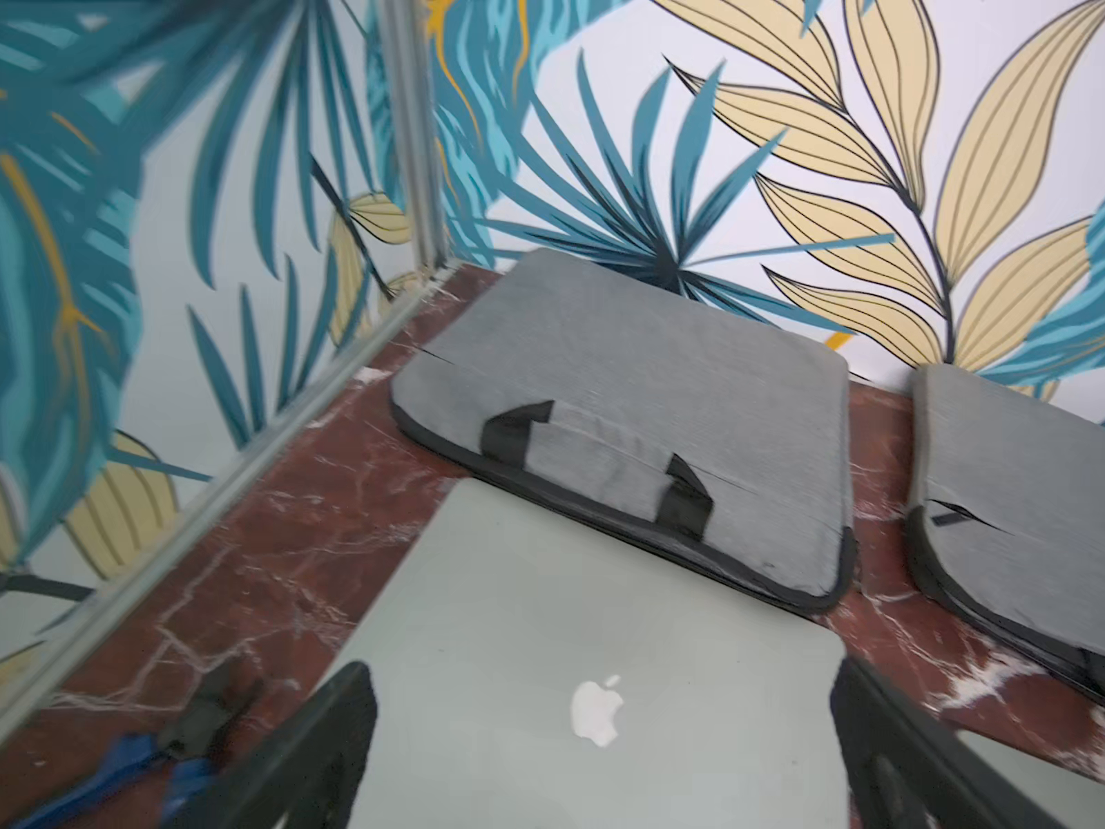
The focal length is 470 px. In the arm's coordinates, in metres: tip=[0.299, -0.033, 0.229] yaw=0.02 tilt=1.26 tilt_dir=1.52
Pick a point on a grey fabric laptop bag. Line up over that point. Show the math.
Grey fabric laptop bag: at (634, 407)
Spot straight below the gripper: (521, 814)
Offset right in the image ≈ 0.067 m
Offset up in the image ≈ 0.270 m
Image right, in the arm's axes = (cos(yaw), sin(yaw)) = (cos(0.02), sin(0.02)) = (1.000, 0.020)
Image up, in the arm's axes = (-sin(yaw), cos(yaw)) = (-0.020, 1.000)
Move = offset right · image right + offset up · image up = 0.067 · (1.000, 0.020) + 0.270 · (-0.020, 1.000) = (0.062, 0.271) m
Target = tip + move = (0.299, -0.033) + (0.062, 0.271) = (0.361, 0.238) m
Length of the move = √(0.062² + 0.271²) = 0.278 m
Lined up to begin with (within 0.02 m)? 0.278 ≥ 0.02, so no
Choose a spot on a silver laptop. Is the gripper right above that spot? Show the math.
Silver laptop: at (592, 692)
Spot straight below the gripper: (521, 814)
Offset right in the image ≈ 0.037 m
Offset up in the image ≈ 0.055 m
Image right, in the arm's axes = (cos(yaw), sin(yaw)) = (cos(0.02), sin(0.02)) = (1.000, 0.020)
Image up, in the arm's axes = (-sin(yaw), cos(yaw)) = (-0.020, 1.000)
Move = offset right · image right + offset up · image up = 0.037 · (1.000, 0.020) + 0.055 · (-0.020, 1.000) = (0.036, 0.056) m
Target = tip + move = (0.299, -0.033) + (0.036, 0.056) = (0.335, 0.023) m
Length of the move = √(0.036² + 0.056²) = 0.067 m
Lined up (within 0.02 m)? 0.067 ≥ 0.02, so no
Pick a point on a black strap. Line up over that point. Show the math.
Black strap: at (684, 505)
Spot straight below the gripper: (521, 814)
Offset right in the image ≈ 0.099 m
Offset up in the image ≈ 0.168 m
Image right, in the arm's axes = (cos(yaw), sin(yaw)) = (cos(0.02), sin(0.02)) = (1.000, 0.020)
Image up, in the arm's axes = (-sin(yaw), cos(yaw)) = (-0.020, 1.000)
Move = offset right · image right + offset up · image up = 0.099 · (1.000, 0.020) + 0.168 · (-0.020, 1.000) = (0.096, 0.170) m
Target = tip + move = (0.299, -0.033) + (0.096, 0.170) = (0.395, 0.137) m
Length of the move = √(0.096² + 0.170²) = 0.195 m
Lined up to begin with (within 0.02 m)? 0.195 ≥ 0.02, so no
